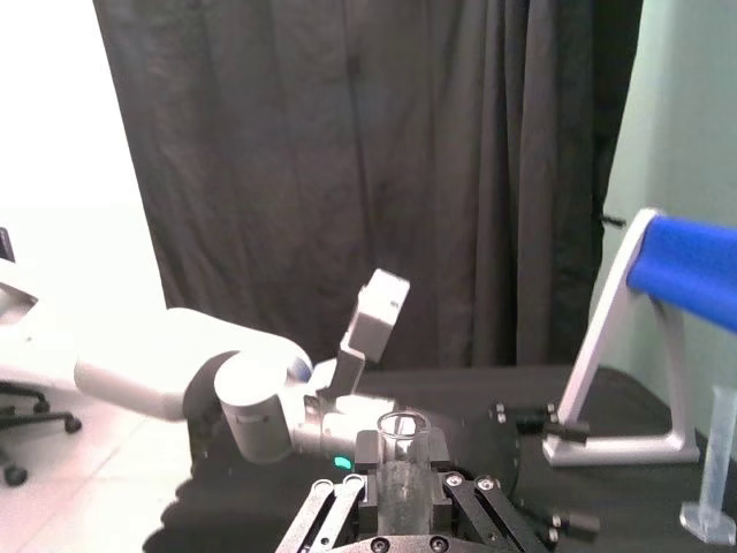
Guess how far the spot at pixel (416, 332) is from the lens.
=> It's roughly 124 cm from the lens.
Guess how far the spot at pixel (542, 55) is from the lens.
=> It's roughly 77 cm from the lens.
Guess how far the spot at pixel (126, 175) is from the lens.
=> It's roughly 142 cm from the lens.
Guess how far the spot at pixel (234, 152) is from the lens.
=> It's roughly 121 cm from the lens.
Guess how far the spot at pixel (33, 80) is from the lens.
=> It's roughly 139 cm from the lens.
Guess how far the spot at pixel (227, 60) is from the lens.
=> It's roughly 115 cm from the lens.
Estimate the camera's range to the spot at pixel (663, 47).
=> I'd estimate 100 cm.
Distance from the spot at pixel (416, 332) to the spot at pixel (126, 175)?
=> I get 103 cm.
